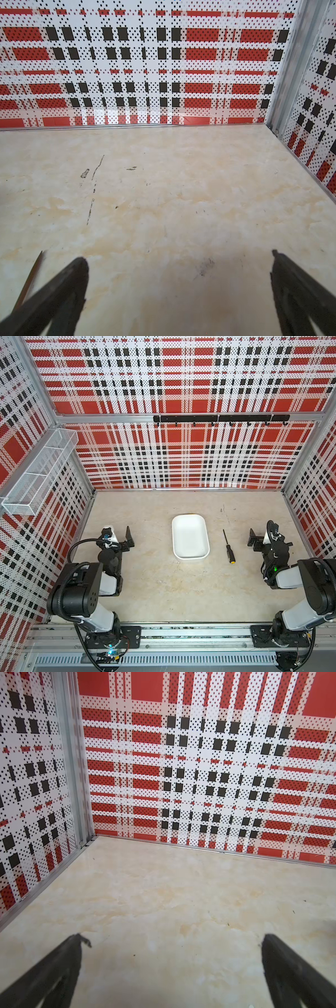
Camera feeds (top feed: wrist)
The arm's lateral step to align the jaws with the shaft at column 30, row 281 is 14.8 centimetres left.
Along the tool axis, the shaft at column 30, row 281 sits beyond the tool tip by 6.2 centimetres.
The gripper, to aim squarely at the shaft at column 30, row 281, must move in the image down.
